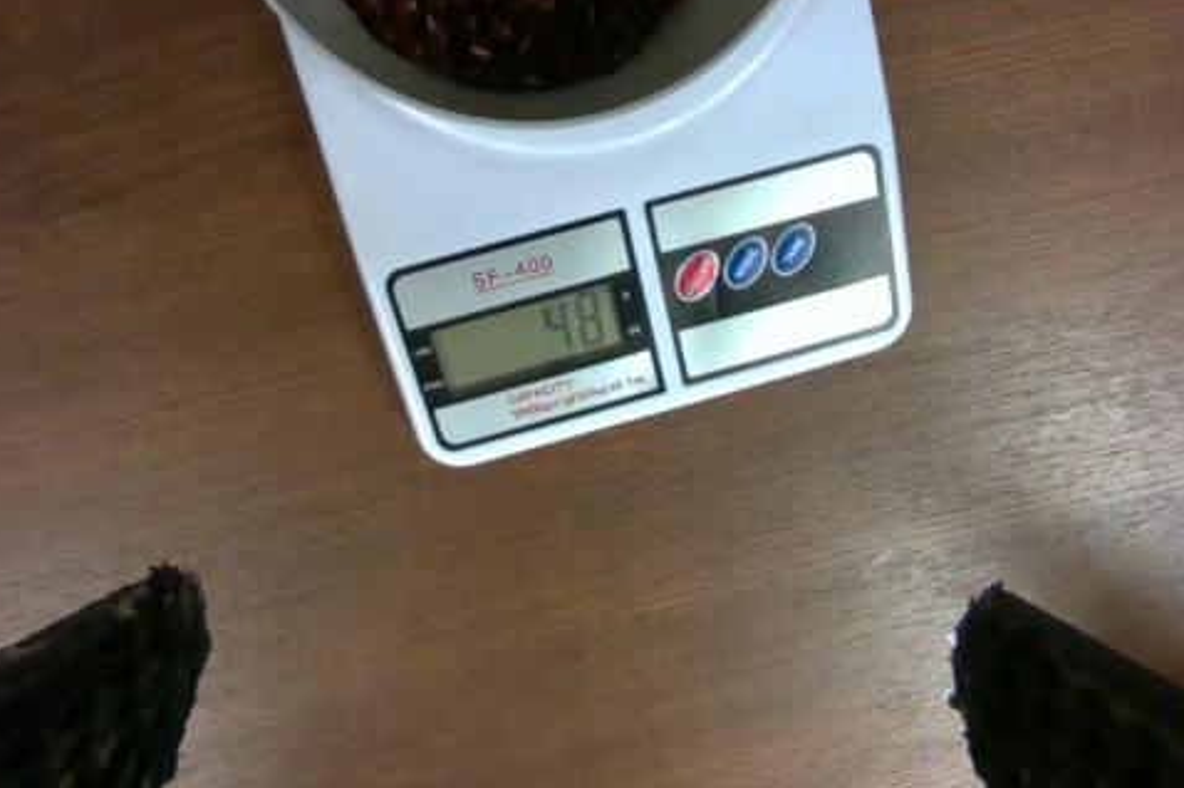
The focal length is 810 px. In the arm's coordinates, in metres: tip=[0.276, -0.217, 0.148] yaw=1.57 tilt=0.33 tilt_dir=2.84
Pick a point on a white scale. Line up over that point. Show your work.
White scale: pixel (647, 271)
Where the gripper would land: (544, 391)
Error right in the image ≈ 0.029 m
Error up in the image ≈ 0.035 m
Image right, in the arm's axes = (cos(yaw), sin(yaw)) = (cos(1.57), sin(1.57)) = (0.001, 1.000)
Image up, in the arm's axes = (-sin(yaw), cos(yaw)) = (-1.000, 0.001)
Move = error right × image right + error up × image up = 0.029 × (0.001, 1.000) + 0.035 × (-1.000, 0.001) = (-0.035, 0.029) m
Goal = tip + move = (0.276, -0.217) + (-0.035, 0.029) = (0.241, -0.188) m
Distance to move = √((-0.035)² + 0.029²) = 0.045 m
Lined up already (within 0.02 m)? 0.045 ≥ 0.02, so no
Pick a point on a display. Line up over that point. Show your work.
Display: pixel (563, 330)
Where the gripper would land: (544, 391)
Error right in the image ≈ 0.005 m
Error up in the image ≈ 0.018 m
Image right, in the arm's axes = (cos(yaw), sin(yaw)) = (cos(1.57), sin(1.57)) = (0.001, 1.000)
Image up, in the arm's axes = (-sin(yaw), cos(yaw)) = (-1.000, 0.001)
Move = error right × image right + error up × image up = 0.005 × (0.001, 1.000) + 0.018 × (-1.000, 0.001) = (-0.018, 0.005) m
Goal = tip + move = (0.276, -0.217) + (-0.018, 0.005) = (0.258, -0.212) m
Distance to move = √((-0.018)² + 0.005²) = 0.019 m
Lined up already (within 0.02 m)? 0.019 < 0.02, so yes
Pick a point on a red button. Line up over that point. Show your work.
Red button: pixel (702, 268)
Where the gripper would land: (544, 391)
Error right in the image ≈ 0.045 m
Error up in the image ≈ 0.035 m
Image right, in the arm's axes = (cos(yaw), sin(yaw)) = (cos(1.57), sin(1.57)) = (0.001, 1.000)
Image up, in the arm's axes = (-sin(yaw), cos(yaw)) = (-1.000, 0.001)
Move = error right × image right + error up × image up = 0.045 × (0.001, 1.000) + 0.035 × (-1.000, 0.001) = (-0.035, 0.045) m
Goal = tip + move = (0.276, -0.217) + (-0.035, 0.045) = (0.241, -0.172) m
Distance to move = √((-0.035)² + 0.045²) = 0.057 m
Lined up already (within 0.02 m)? 0.057 ≥ 0.02, so no
